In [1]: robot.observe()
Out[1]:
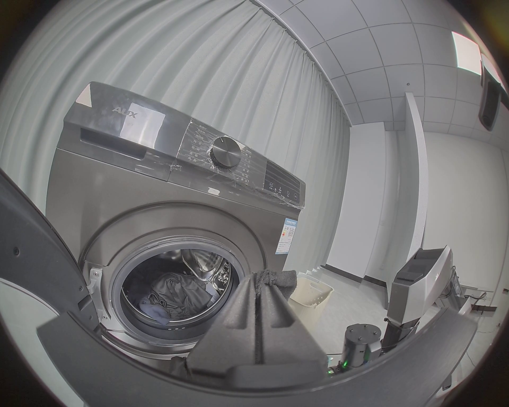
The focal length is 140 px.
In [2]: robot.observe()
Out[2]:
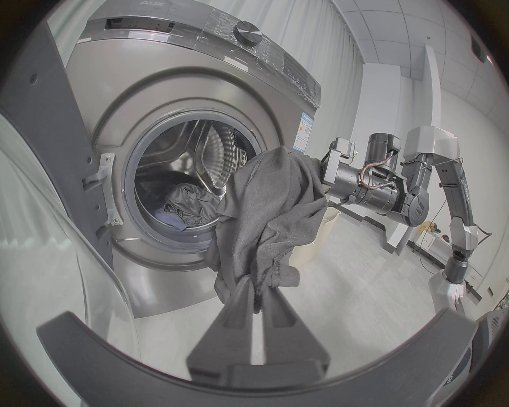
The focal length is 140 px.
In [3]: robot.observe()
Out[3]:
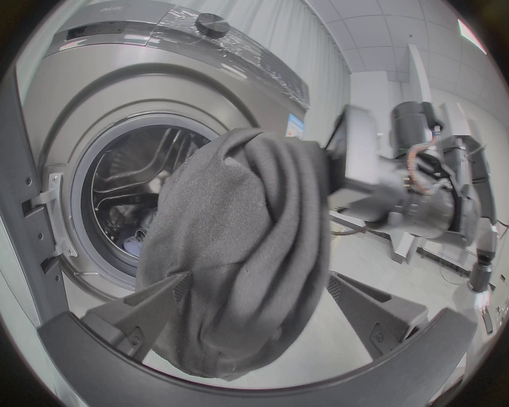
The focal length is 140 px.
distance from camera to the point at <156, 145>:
37 cm
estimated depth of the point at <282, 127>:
29 cm
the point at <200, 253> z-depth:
8 cm
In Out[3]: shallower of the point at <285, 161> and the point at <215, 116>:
the point at <285, 161>
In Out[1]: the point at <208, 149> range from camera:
23 cm
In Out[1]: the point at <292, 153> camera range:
117 cm
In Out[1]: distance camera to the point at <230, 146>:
25 cm
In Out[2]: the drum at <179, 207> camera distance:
41 cm
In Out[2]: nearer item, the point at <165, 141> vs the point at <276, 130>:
the point at <276, 130>
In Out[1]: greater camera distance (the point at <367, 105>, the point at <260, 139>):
the point at <367, 105>
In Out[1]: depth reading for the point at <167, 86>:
53 cm
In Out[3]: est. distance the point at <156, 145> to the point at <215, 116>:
30 cm
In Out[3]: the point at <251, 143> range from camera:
8 cm
